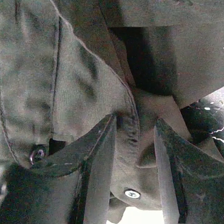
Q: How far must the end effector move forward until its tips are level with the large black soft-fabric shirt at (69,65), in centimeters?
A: 1.1
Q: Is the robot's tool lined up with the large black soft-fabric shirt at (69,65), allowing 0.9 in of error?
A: No
